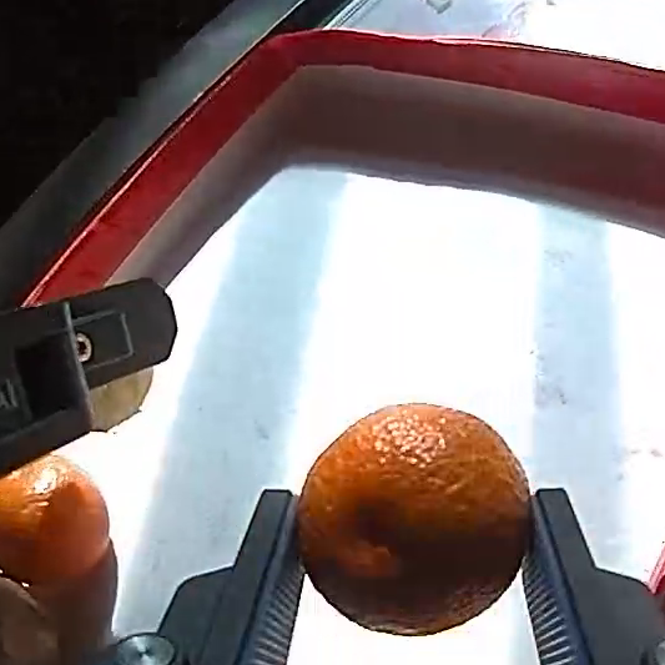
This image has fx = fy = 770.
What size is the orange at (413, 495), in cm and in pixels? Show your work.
True size ≈ 3.5 cm
Edge pixels: (413, 404), (413, 634)
Apparent size = 634 − 404 = 230 px
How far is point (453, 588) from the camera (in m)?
0.105
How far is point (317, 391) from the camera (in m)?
0.205
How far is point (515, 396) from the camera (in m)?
0.185
